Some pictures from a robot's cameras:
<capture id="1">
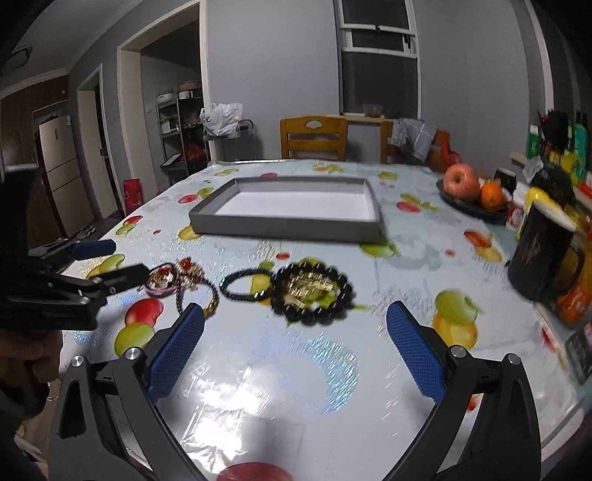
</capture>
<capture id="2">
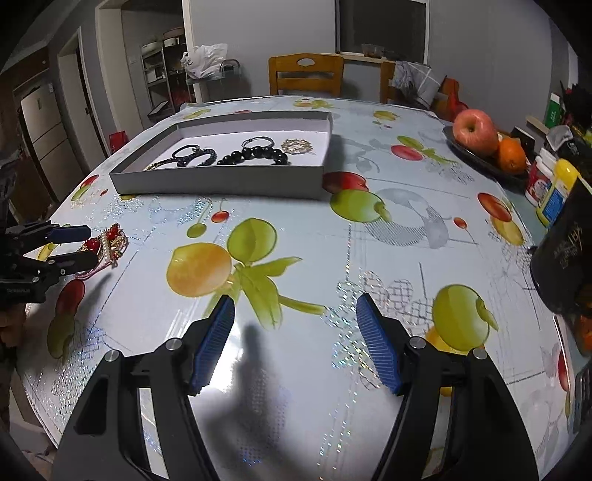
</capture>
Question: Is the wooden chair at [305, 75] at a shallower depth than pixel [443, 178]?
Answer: No.

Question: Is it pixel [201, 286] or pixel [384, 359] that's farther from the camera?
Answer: Pixel [201, 286] is farther.

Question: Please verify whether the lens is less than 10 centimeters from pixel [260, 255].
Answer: No.

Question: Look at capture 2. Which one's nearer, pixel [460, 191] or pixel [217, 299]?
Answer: Pretty sure it's pixel [217, 299].

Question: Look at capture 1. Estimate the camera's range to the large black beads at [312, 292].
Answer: It's roughly 23.5 centimeters from the lens.

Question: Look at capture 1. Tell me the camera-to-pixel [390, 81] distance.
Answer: That's 110.6 centimeters.

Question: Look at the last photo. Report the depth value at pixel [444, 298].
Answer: About 13.6 centimeters from the camera.

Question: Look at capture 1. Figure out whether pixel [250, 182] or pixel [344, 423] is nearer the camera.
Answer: Pixel [344, 423] is the nearer one.

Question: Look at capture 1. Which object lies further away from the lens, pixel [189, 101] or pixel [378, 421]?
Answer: Pixel [189, 101] is farther.

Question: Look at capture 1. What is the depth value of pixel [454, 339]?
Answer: Somewhere near 16.2 centimeters.

